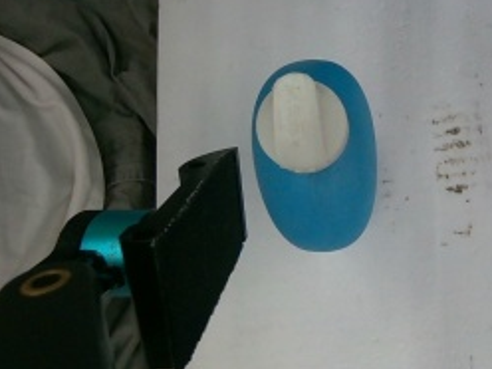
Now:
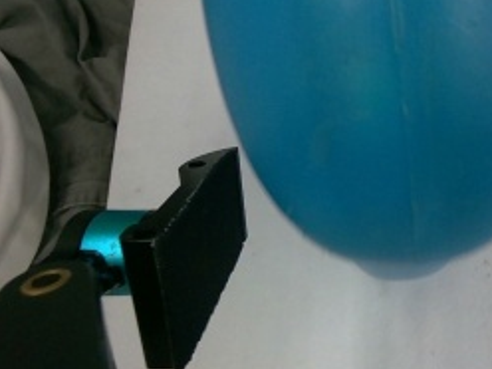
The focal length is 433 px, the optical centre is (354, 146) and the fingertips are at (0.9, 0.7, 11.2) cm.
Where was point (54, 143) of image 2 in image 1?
[99, 136]
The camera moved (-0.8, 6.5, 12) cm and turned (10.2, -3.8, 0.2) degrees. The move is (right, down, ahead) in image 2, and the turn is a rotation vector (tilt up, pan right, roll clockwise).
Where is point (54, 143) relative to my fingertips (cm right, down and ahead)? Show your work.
Match in image 1: (99, 136)
Lens distortion: small
Without the rotation = (99, 136) rotated by (-10.2, 3.8, -0.2) degrees = (134, 213)
Shift in x = 134 - 54 = 80 px
Pixels from centre = 134 - 354 = -220 px
Depth = (focal length × move right - pixels from centre × move ahead) / shift = (433 × (-0.8) - (-220) × 12) / 80 = (-346.4 - (-2640)) / 80 = 2293.6 / 80 = 28.7 cm
Right of the camera ≈ -20.1 cm
Down from the camera ≈ -0.2 cm
From the fingertips = (right, down, depth) - fingertips = (-20.1, -0.2, 28.7) - (0.9, 0.7, 11.2) = (-21.0, -0.9, 17.5) cm
Would closing now pinch that exact spot? no
